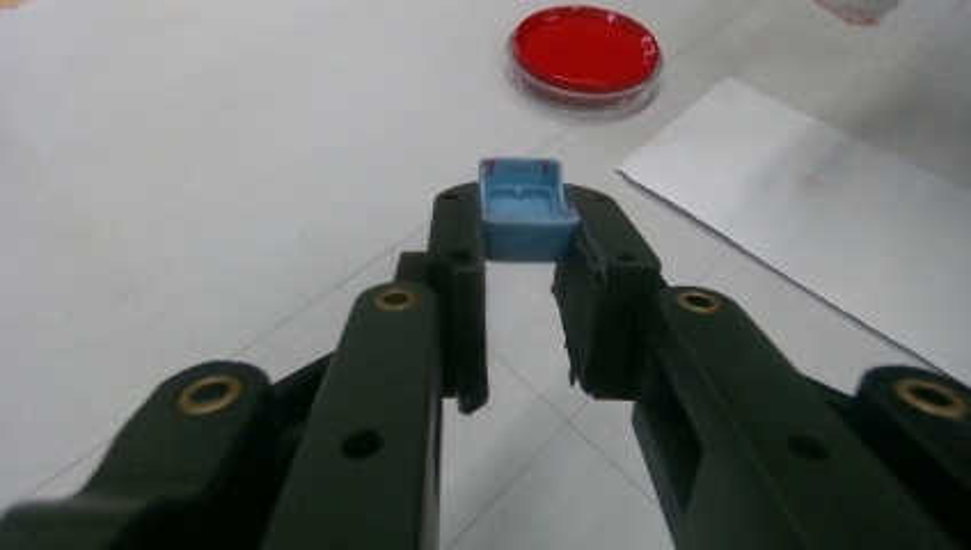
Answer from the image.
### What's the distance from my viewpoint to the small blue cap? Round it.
11 centimetres

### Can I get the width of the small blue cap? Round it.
2 centimetres

